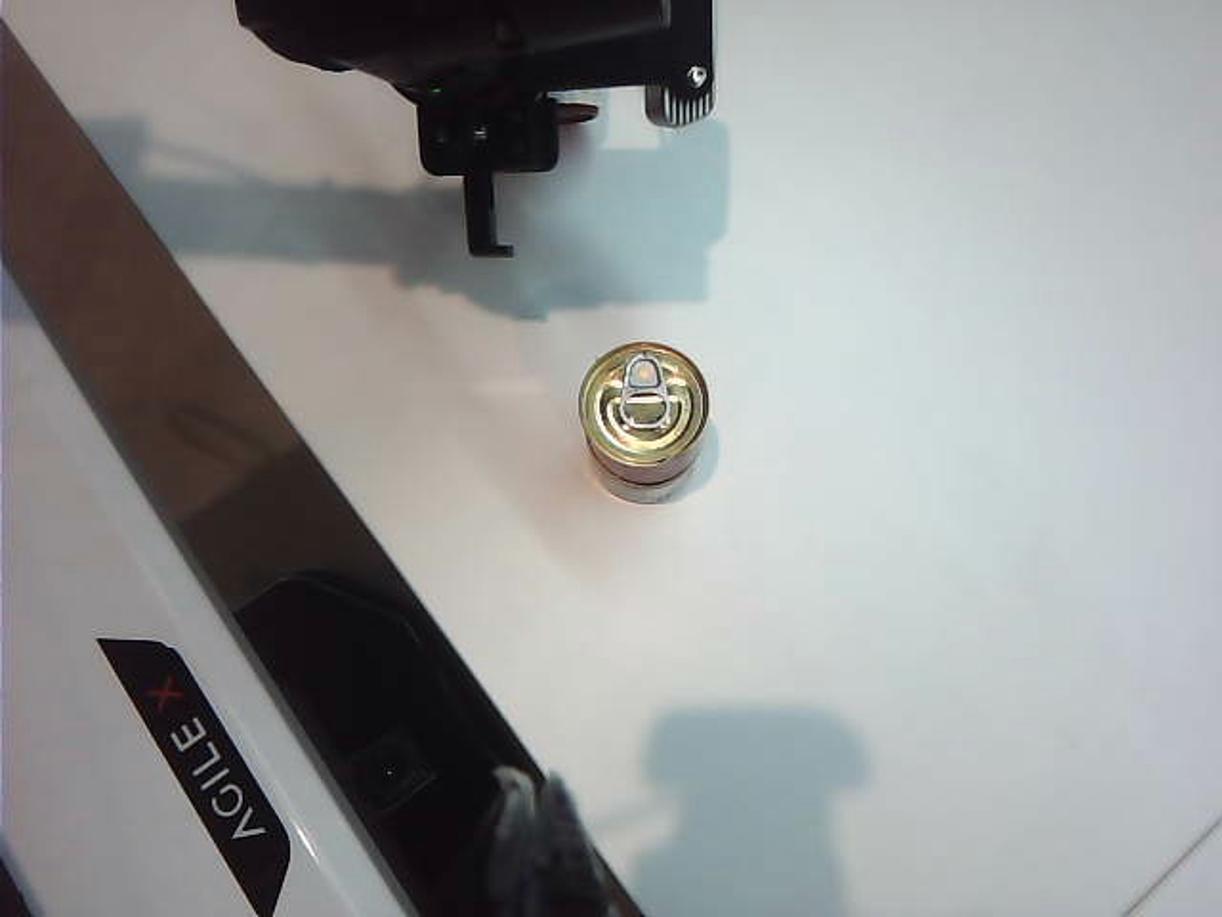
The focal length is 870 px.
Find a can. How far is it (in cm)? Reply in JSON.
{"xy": [642, 402], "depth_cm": 35.9}
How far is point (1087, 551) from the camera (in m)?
0.414
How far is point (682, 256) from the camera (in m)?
0.454
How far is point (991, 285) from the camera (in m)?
0.450
